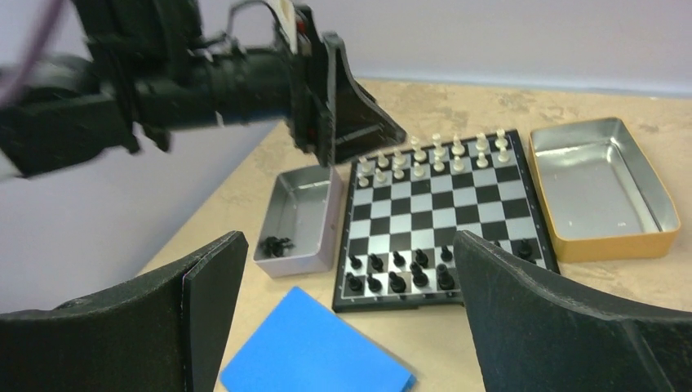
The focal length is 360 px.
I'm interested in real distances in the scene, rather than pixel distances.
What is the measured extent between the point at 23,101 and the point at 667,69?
0.74m

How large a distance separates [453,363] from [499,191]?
240mm

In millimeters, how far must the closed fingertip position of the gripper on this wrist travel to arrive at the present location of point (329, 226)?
397

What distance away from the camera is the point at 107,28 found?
8.25 inches

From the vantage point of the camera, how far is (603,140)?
49.6cm

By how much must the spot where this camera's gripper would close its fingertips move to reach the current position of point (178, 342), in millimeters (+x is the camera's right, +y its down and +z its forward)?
(-44, 22, -58)

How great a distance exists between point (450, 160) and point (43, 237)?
0.68 meters

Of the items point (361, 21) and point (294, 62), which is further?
point (361, 21)

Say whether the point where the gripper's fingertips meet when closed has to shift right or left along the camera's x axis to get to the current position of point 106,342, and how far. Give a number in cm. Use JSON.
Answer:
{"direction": "left", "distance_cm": 4.4}

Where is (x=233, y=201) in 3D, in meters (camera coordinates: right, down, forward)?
(-0.243, -0.001, 0.726)

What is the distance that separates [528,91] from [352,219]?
391 millimetres

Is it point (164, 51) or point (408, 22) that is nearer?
point (164, 51)

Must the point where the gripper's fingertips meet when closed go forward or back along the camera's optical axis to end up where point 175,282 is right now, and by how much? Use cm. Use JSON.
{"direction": "back", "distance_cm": 5.8}

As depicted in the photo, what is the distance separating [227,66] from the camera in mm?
250

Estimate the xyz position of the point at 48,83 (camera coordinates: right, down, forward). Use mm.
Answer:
(-184, -71, 212)

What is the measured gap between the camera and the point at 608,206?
1.450ft

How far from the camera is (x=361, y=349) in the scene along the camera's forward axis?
428 millimetres

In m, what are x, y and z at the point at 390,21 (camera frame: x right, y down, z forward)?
(0.077, -0.367, 0.720)

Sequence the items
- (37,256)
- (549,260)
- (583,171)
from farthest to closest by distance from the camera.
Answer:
(37,256) > (583,171) > (549,260)

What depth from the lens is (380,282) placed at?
1.548ft

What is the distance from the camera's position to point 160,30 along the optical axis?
0.720ft

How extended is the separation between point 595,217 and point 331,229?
355 millimetres

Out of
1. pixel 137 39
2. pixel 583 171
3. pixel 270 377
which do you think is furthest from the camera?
pixel 583 171

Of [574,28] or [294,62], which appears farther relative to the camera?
[574,28]

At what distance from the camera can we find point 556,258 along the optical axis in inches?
16.61

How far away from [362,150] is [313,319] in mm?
278

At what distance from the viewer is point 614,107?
1.769ft
